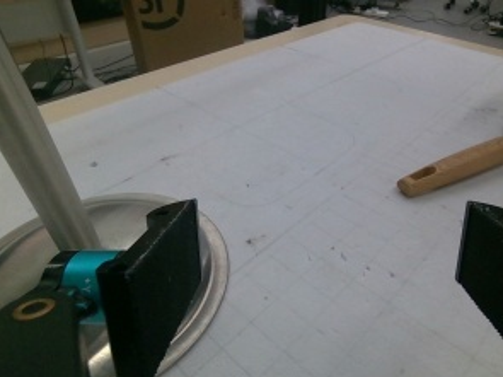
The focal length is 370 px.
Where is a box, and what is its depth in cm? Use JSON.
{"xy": [181, 29], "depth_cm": 170.4}
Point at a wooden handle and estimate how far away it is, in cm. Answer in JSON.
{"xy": [493, 152], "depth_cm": 29.3}
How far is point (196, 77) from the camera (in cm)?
43.8
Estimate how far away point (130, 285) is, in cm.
6.7
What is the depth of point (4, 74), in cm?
13.4
